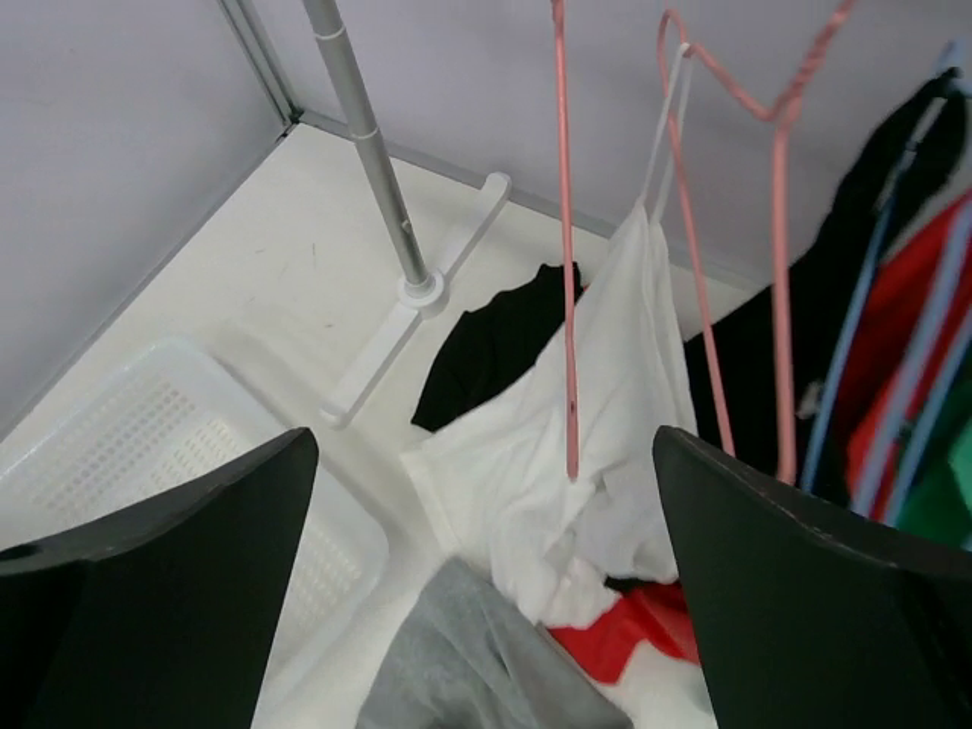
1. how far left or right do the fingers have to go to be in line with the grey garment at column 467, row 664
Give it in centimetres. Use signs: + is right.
-1.7
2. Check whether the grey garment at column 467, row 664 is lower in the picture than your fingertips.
yes
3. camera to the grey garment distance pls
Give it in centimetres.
50.8
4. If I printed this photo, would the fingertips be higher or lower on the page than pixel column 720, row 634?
higher
